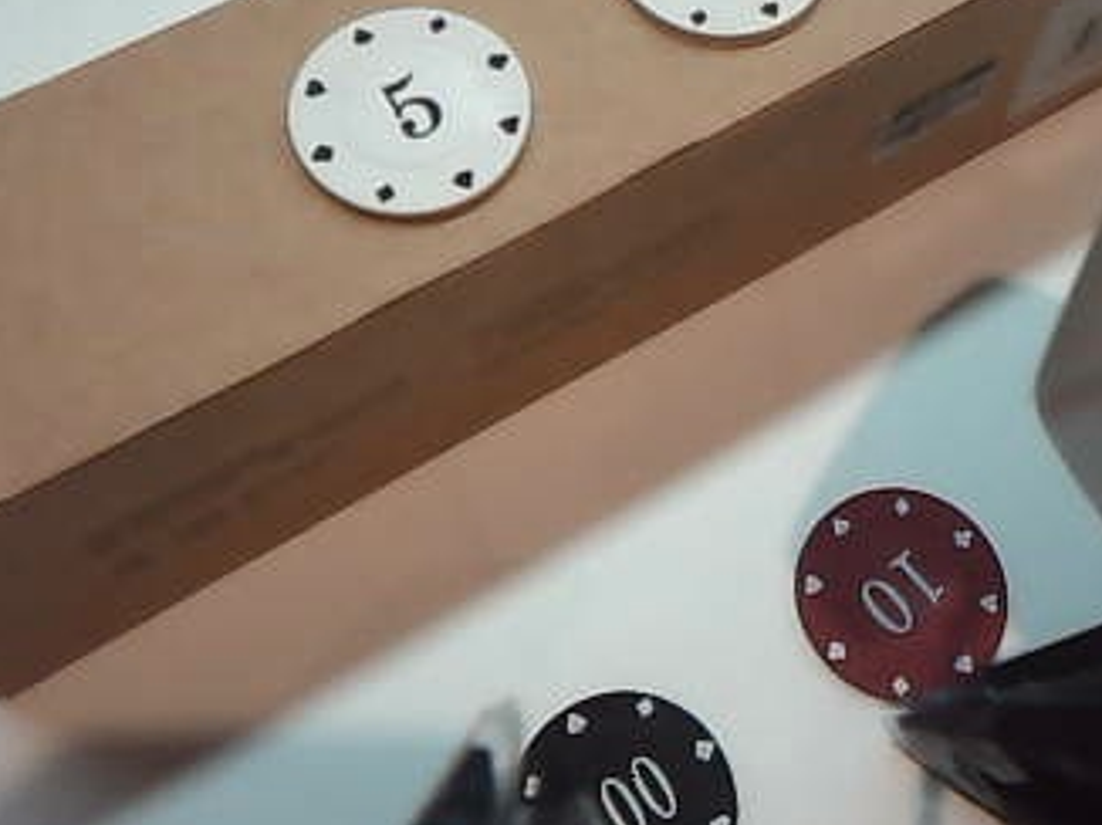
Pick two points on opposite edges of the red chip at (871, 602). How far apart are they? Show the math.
Actual span ~ 3.9 cm
Edge pixels: (803, 628), (996, 556)
Span in the image = sqrt((996 - 803)**2 + (628 - 556)**2) = 206 px
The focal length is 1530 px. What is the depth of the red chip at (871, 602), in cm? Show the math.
Depth = focal length * actual span / span in the image = 1530 * 3.9 / 206 = 29.0 cm
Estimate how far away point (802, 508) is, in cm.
28.8
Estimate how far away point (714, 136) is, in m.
0.249
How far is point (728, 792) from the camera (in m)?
0.263
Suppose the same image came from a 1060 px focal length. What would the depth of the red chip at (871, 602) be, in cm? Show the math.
Depth = focal length * actual span / span in the image = 1060 * 3.9 / 206 = 20.1 cm
